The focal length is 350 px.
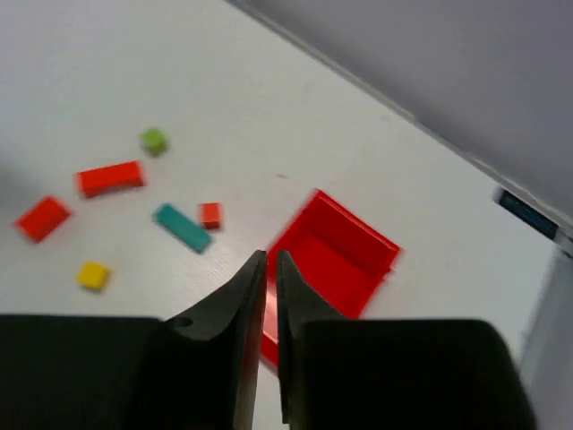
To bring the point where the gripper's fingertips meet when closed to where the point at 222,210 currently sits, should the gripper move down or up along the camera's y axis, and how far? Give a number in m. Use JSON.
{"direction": "up", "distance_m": 0.029}

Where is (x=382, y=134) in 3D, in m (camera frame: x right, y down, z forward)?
(0.147, -0.131, 0.538)

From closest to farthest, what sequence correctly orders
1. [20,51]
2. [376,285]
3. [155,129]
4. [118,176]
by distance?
[376,285]
[118,176]
[155,129]
[20,51]

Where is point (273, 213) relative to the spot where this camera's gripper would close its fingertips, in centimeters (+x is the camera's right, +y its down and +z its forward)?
(-1.1, -2.5, 31.5)

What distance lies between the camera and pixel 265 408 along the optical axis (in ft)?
0.230

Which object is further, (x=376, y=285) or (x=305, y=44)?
(x=305, y=44)

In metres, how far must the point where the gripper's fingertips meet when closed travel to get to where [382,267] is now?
0.276

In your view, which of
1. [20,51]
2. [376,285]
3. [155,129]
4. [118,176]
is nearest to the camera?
[376,285]

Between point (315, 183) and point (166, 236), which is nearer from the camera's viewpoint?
point (166, 236)

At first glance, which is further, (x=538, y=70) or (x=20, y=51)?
(x=20, y=51)

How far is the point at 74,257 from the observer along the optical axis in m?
0.409

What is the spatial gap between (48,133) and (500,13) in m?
0.593

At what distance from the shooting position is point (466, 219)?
0.502 meters

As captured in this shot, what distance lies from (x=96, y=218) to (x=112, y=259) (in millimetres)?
59

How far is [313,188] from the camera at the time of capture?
48.6cm

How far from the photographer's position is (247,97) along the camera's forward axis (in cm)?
53.1

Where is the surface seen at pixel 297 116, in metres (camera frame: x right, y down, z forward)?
(0.016, -0.156, 0.529)

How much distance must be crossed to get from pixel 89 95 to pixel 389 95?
1.542ft

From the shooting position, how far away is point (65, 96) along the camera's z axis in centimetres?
49.1

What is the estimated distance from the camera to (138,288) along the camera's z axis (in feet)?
1.332

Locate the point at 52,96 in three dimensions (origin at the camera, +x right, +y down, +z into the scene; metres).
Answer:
(-0.330, -0.174, 0.487)

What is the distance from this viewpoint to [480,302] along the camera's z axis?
0.457 metres

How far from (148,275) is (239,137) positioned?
22.5cm

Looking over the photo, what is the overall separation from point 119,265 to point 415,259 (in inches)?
14.74

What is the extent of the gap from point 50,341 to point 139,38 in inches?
24.77

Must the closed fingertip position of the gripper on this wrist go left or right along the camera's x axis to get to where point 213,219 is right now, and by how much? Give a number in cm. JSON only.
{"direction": "left", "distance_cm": 8.2}

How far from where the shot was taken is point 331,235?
438mm
